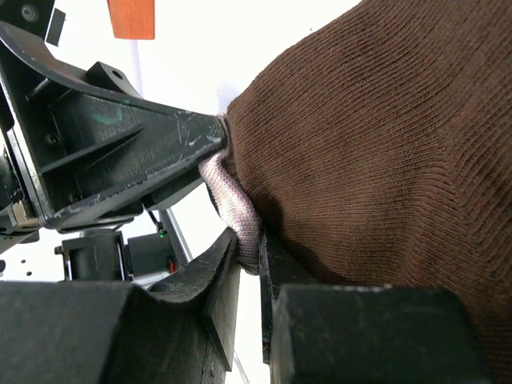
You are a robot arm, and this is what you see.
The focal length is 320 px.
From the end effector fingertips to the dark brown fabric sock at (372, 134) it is 8 centimeters.
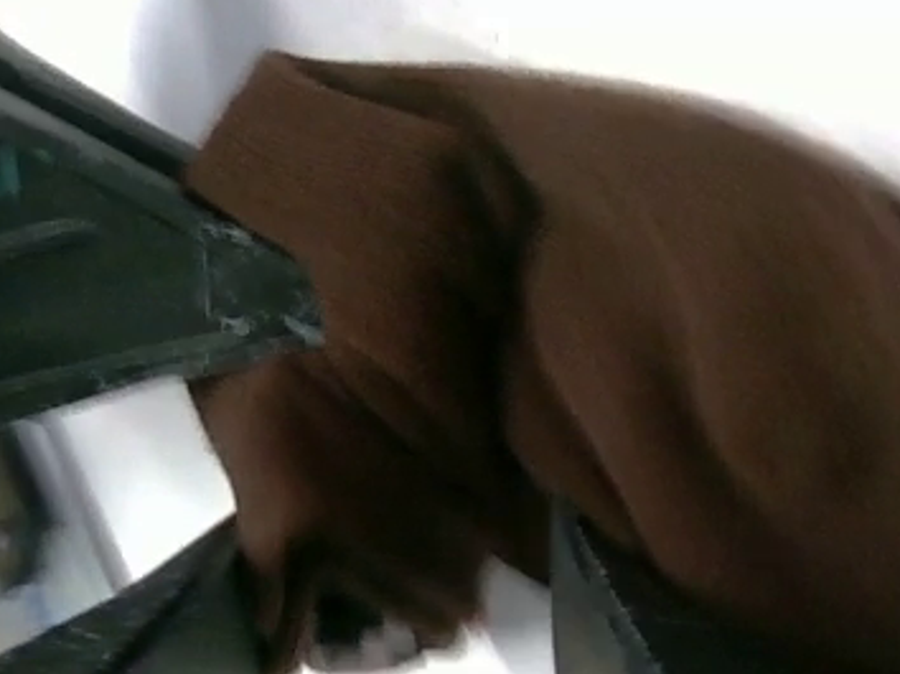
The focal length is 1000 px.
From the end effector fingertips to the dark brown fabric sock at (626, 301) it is 5 centimeters.
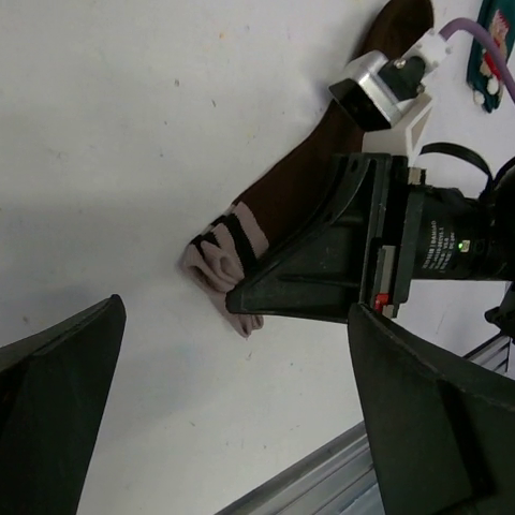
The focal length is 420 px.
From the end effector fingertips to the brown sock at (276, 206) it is 14 centimeters.
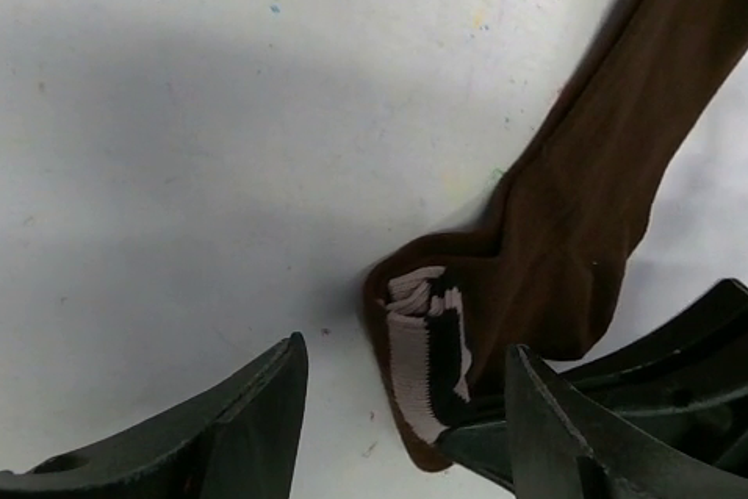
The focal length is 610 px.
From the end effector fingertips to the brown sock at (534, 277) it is 10 centimeters.
